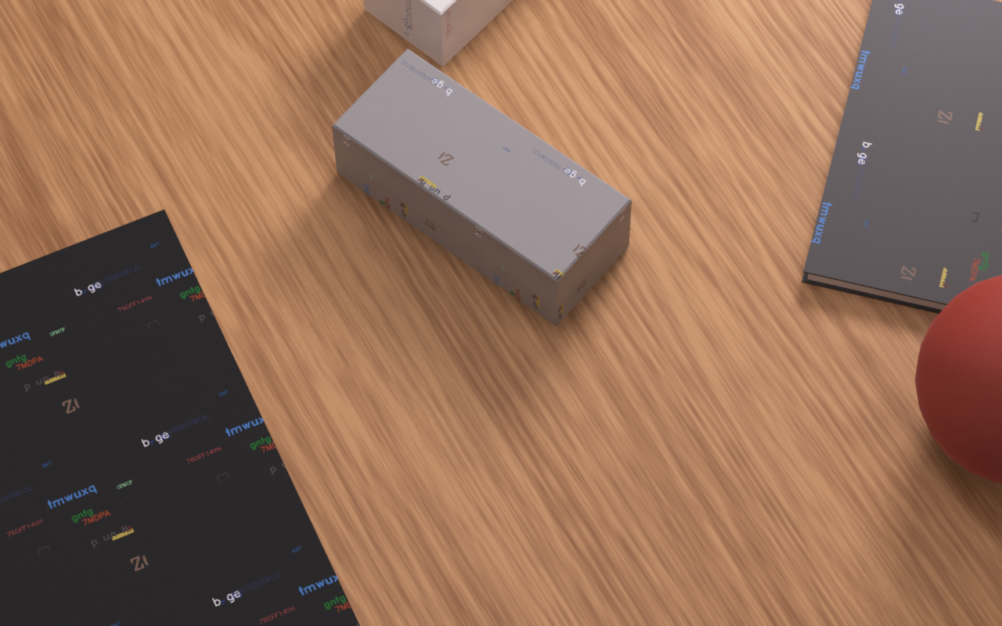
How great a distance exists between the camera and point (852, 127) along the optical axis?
1.224 meters

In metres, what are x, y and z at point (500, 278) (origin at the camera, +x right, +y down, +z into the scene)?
(0.000, -0.014, 1.193)

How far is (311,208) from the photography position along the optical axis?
121.8 cm

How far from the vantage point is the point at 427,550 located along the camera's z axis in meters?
1.145

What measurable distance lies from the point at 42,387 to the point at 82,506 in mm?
54

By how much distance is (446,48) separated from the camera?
124.1 cm

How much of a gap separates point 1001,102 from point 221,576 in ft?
1.243

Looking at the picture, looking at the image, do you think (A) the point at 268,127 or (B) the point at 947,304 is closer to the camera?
(B) the point at 947,304

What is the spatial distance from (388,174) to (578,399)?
0.386 feet

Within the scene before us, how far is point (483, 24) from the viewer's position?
125.7 centimetres

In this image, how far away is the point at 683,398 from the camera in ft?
3.856

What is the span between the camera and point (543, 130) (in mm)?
1236

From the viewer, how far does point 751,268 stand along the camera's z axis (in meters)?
1.203

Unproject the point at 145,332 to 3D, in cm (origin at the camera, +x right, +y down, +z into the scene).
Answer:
(-13.8, 0.8, 116.0)

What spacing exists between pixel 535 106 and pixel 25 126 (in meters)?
0.211

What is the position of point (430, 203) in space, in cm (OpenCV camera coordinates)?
(-2.8, -4.3, 118.5)

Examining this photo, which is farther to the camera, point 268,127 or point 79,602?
point 268,127

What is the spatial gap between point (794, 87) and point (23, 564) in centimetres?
37.7

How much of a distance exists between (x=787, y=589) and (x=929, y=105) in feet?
0.729

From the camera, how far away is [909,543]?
3.756 ft
